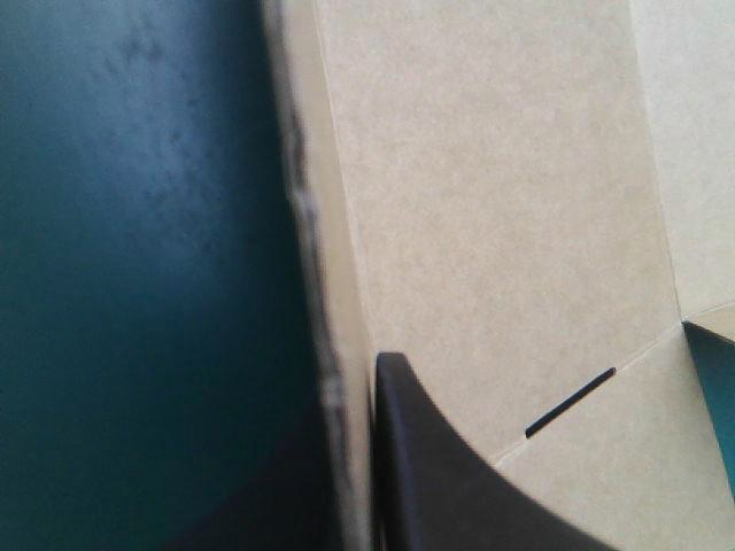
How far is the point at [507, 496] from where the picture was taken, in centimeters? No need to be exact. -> Depth: 7 cm.
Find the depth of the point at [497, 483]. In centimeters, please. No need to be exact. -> Around 7 cm.
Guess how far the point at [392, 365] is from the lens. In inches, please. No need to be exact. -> The camera is 4 in from the point at [392, 365].
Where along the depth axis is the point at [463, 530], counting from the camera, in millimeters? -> Roughly 60 mm from the viewpoint.
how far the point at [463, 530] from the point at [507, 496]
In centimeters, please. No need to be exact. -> roughly 1 cm
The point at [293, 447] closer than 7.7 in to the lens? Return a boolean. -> True
